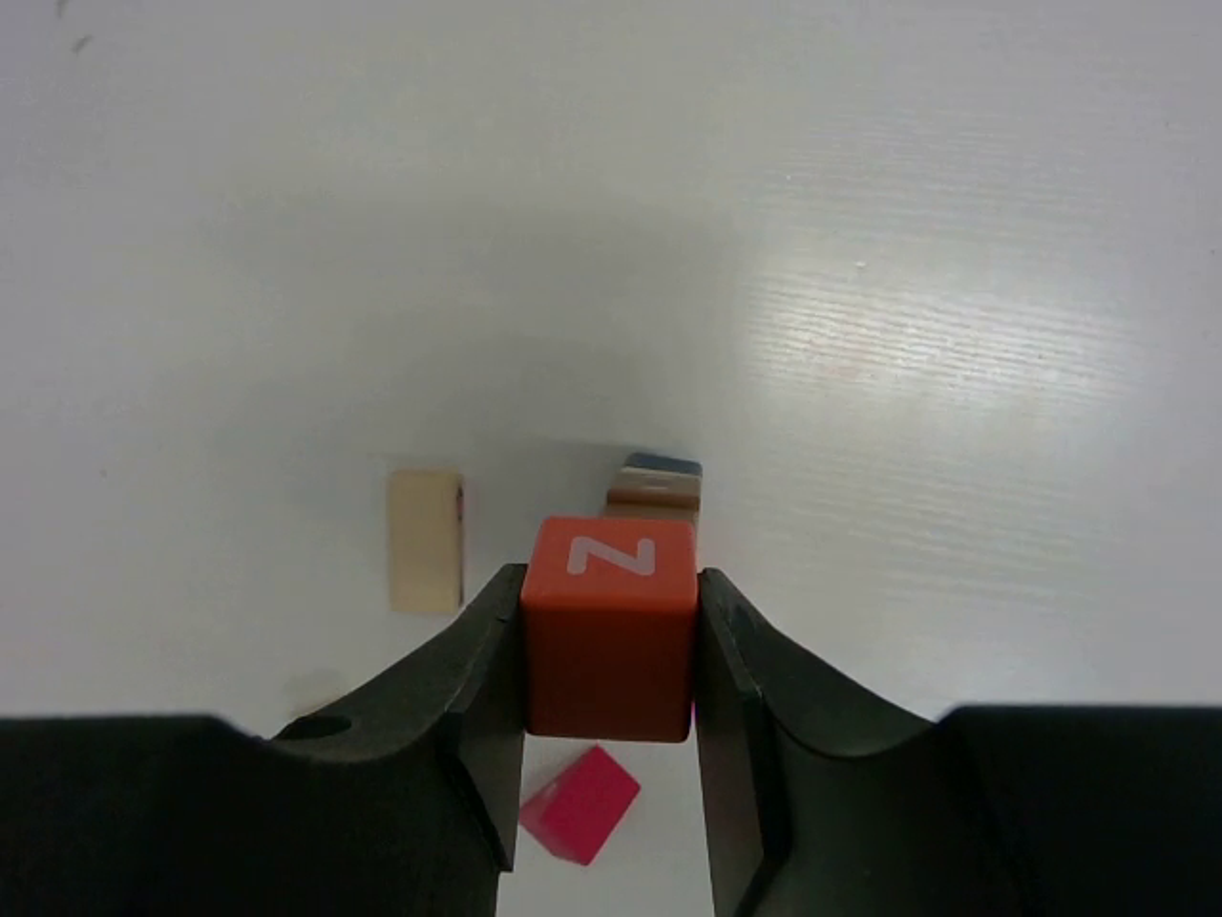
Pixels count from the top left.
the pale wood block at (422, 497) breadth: 3.1 centimeters
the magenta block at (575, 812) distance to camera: 32.5 centimeters
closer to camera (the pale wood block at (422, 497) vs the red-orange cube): The red-orange cube
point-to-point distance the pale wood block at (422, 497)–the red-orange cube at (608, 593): 20.8 centimeters
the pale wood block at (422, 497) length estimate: 6.1 centimeters
